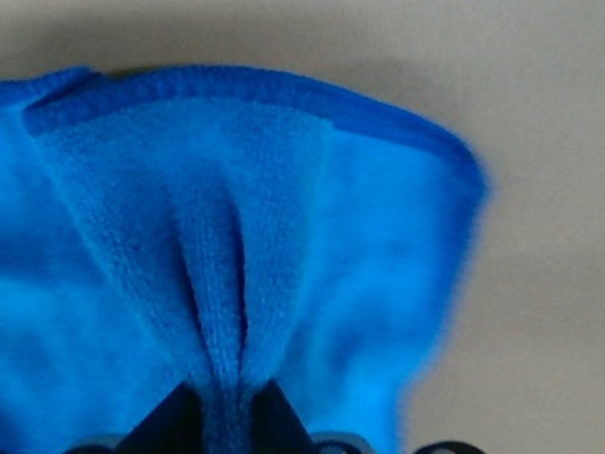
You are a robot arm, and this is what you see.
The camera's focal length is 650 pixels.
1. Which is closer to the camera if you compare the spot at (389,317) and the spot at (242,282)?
spot at (242,282)
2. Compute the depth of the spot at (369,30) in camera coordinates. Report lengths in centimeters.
18.8
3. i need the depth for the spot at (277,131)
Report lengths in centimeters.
15.7
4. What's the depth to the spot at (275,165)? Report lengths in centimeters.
15.7
